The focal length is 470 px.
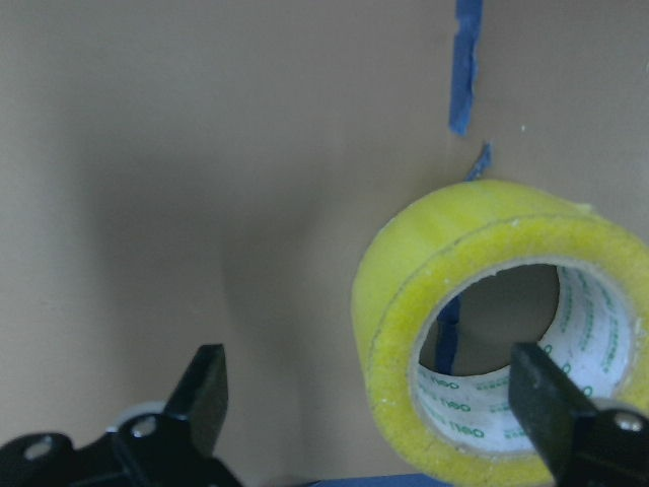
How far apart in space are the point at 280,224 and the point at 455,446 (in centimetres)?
10.9

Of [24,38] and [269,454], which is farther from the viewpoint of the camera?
[269,454]

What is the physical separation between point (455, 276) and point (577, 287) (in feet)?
0.241

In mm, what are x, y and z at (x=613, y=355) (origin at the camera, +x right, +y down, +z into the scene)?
(106, 43, 179)

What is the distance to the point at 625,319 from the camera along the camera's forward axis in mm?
168

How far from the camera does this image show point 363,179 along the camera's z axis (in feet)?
0.628

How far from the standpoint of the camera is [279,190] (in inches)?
7.51

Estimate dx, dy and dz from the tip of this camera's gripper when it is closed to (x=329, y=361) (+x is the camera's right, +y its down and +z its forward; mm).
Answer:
(-13, 16, 59)

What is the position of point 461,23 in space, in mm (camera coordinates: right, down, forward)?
(47, -80, 174)

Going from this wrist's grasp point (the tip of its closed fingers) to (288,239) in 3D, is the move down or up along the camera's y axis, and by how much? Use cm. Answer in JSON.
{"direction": "up", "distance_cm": 3.9}

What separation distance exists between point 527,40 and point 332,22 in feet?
0.241

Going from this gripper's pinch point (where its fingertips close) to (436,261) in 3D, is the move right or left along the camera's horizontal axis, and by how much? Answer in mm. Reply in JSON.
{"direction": "right", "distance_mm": 22}

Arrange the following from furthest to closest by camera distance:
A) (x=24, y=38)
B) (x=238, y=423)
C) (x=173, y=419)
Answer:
(x=238, y=423)
(x=24, y=38)
(x=173, y=419)

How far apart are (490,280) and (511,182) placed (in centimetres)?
4.4

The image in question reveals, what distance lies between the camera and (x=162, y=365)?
0.214 meters

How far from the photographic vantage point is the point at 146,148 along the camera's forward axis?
0.182 meters

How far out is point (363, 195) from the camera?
0.193m

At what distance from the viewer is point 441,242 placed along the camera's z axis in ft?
0.514

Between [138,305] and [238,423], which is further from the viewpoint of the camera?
[238,423]

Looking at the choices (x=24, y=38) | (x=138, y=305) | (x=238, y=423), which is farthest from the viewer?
(x=238, y=423)

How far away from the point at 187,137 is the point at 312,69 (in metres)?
0.054

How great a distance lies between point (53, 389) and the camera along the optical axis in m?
0.215

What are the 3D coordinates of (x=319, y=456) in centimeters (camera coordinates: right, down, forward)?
(-0.6, 10.7, 23.6)

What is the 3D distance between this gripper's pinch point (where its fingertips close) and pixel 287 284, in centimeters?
5.8

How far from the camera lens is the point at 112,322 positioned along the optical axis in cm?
20.6

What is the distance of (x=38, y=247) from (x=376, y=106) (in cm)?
14.8

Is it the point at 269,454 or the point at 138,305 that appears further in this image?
the point at 269,454
